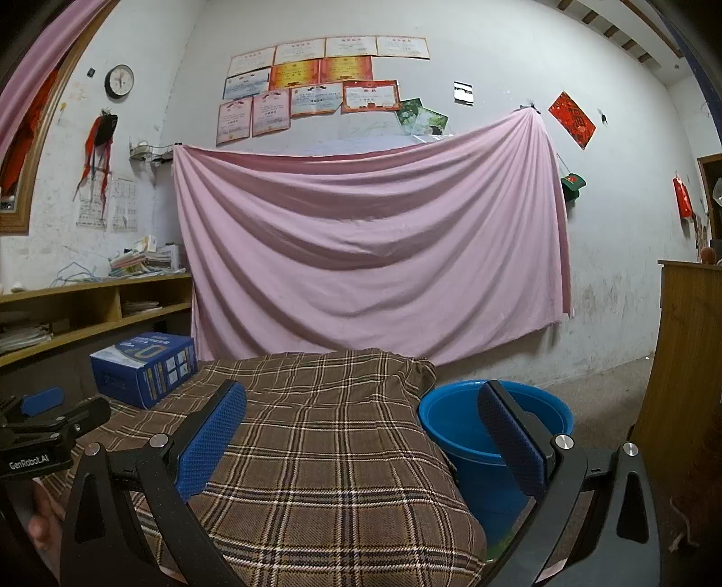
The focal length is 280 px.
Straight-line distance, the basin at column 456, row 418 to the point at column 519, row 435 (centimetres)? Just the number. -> 48.5
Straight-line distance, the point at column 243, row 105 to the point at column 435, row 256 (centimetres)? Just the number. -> 124.7
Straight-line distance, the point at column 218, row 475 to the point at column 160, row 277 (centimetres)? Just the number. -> 92.0
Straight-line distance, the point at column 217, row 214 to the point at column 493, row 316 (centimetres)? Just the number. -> 129.4
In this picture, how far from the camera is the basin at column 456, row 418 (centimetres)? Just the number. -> 49.3
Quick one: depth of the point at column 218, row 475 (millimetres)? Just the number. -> 201
